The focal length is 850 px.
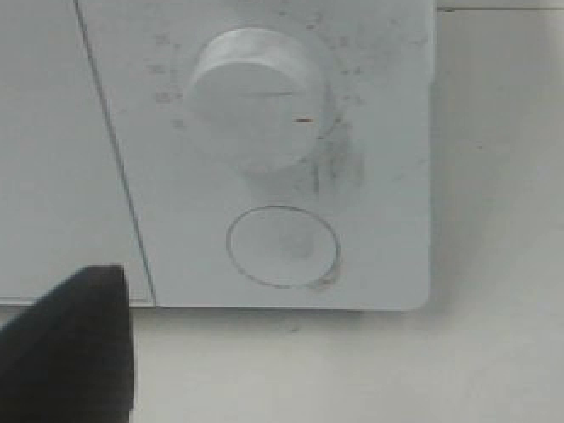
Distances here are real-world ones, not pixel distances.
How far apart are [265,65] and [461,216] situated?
164 mm

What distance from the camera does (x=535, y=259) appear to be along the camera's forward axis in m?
0.330

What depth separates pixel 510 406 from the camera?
0.280 meters

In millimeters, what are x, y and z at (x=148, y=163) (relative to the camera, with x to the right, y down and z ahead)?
(-40, -15, 262)

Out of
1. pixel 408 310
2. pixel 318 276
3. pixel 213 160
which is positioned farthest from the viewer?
pixel 408 310

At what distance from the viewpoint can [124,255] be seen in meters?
0.291

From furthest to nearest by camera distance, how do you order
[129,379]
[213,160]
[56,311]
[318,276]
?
[318,276], [213,160], [129,379], [56,311]

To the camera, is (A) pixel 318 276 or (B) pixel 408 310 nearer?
(A) pixel 318 276

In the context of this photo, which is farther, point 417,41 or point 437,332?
point 437,332

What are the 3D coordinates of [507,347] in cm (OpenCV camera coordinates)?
(7.9, 4.7, 29.8)

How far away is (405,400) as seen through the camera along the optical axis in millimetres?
286

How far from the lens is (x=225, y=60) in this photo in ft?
0.710

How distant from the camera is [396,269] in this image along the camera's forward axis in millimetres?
279

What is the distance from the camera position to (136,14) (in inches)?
8.98

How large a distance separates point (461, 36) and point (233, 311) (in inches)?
8.94

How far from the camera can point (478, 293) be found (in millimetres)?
319

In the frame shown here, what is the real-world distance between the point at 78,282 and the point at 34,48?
14.4cm

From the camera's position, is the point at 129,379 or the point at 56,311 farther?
the point at 129,379

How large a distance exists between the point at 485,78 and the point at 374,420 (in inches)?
8.47

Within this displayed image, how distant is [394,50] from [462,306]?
12.5cm

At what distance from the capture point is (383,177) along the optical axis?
0.254 metres

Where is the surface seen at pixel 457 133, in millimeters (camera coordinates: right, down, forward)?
(83, -36, 396)

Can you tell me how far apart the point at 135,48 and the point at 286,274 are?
0.304ft
